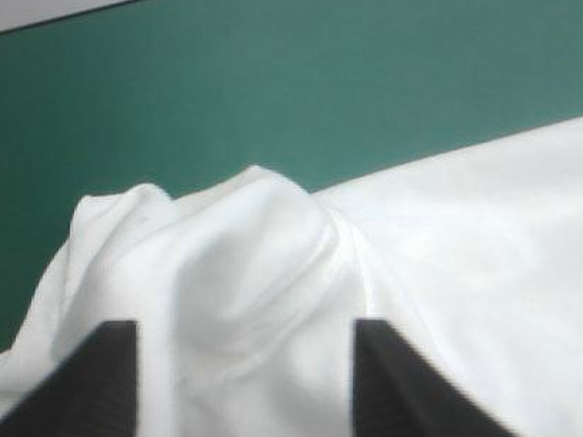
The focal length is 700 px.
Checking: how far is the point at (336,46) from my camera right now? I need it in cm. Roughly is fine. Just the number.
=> 29
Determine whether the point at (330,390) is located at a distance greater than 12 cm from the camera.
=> yes
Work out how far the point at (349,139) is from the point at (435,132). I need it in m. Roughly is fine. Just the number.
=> 0.03
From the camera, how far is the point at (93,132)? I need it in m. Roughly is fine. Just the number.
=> 0.27
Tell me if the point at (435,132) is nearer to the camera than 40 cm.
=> yes
